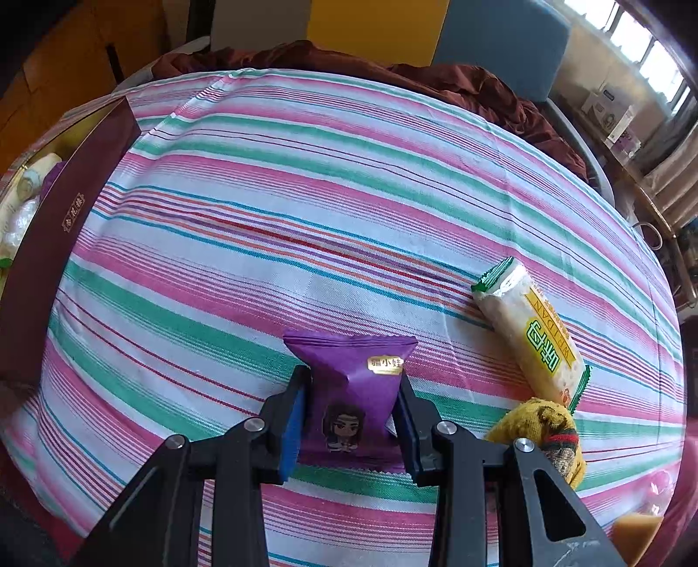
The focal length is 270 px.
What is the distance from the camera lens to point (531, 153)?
24.1 cm

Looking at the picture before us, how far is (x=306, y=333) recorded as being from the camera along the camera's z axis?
117 mm

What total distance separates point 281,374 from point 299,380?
0.02 meters

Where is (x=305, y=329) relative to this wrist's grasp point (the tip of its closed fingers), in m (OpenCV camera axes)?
(-0.021, -0.024, 0.000)

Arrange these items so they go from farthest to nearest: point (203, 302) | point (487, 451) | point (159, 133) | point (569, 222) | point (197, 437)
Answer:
point (569, 222) > point (159, 133) > point (203, 302) > point (197, 437) > point (487, 451)

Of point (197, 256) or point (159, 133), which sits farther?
point (159, 133)

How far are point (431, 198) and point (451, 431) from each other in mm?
157

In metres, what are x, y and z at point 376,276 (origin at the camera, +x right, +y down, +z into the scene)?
(0.016, -0.015, 0.146)

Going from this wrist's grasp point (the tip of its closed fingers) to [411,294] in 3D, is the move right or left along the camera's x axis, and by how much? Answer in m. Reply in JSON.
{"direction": "right", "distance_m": 0.034}

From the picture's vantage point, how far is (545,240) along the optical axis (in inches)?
7.21

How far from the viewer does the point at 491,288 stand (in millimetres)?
135

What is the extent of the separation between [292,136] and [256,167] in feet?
0.15

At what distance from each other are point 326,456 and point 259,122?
0.25m

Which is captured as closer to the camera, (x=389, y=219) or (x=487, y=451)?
(x=487, y=451)

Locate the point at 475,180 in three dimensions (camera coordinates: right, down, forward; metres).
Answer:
(0.110, -0.106, 0.194)

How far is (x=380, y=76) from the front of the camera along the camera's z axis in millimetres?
258

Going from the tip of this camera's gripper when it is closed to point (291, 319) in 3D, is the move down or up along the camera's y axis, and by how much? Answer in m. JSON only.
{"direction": "up", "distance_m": 0.029}

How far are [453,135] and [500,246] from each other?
13.8cm

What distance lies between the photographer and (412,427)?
0.08 metres

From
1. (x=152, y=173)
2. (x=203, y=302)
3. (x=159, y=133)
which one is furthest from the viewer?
(x=159, y=133)

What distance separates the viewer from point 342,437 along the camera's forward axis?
0.10m

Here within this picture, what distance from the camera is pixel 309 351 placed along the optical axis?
107mm

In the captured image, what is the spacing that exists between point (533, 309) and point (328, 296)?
0.391 ft

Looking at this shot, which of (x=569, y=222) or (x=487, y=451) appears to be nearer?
(x=487, y=451)

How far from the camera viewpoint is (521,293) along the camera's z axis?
134 millimetres

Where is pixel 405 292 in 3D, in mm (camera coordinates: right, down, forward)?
(31, -6, 145)

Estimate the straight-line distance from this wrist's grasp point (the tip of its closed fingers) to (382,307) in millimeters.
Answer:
40
